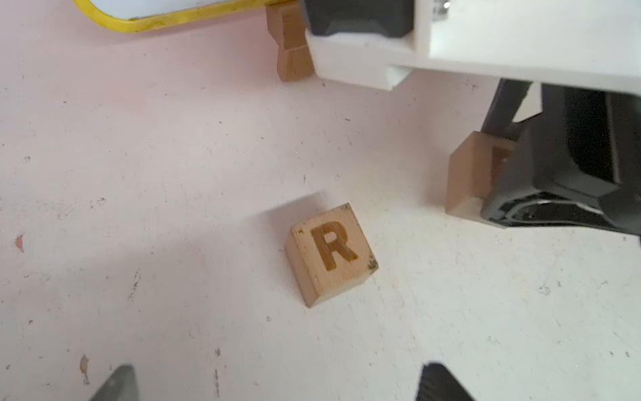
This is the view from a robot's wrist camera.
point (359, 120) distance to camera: 255 millimetres
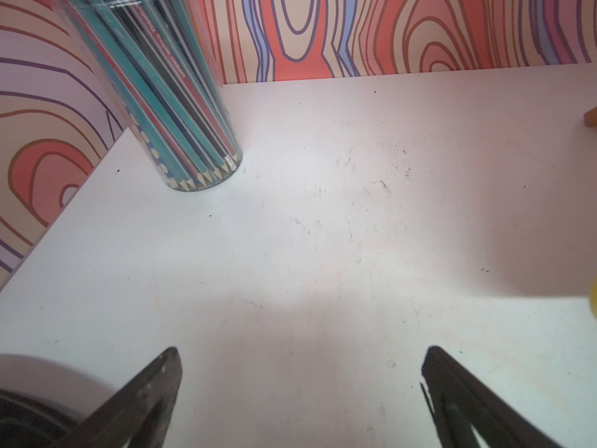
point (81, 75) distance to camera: 330 millimetres
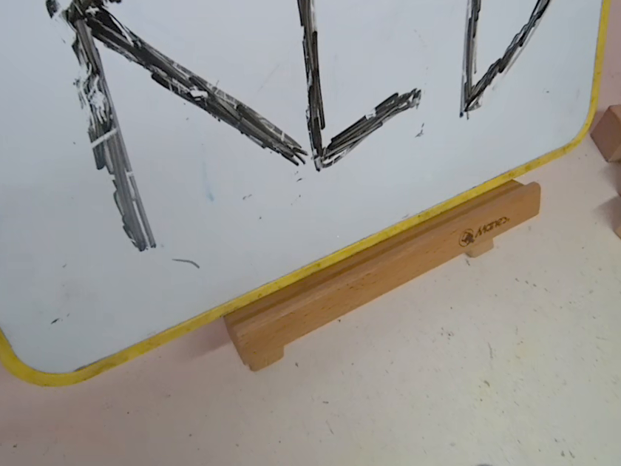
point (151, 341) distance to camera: 225 millimetres
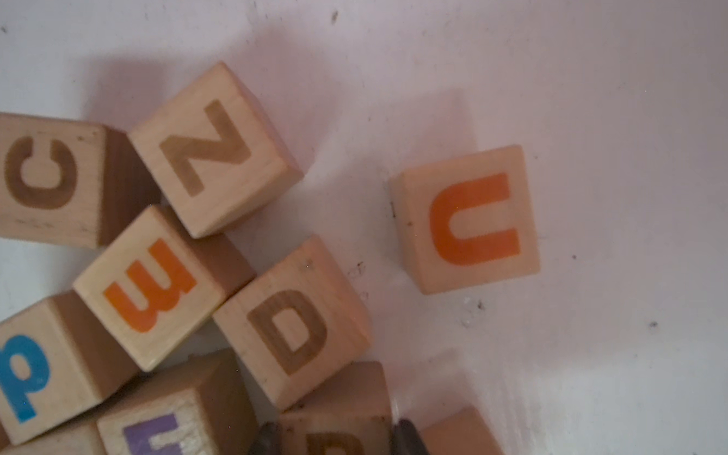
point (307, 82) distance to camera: 116 millimetres
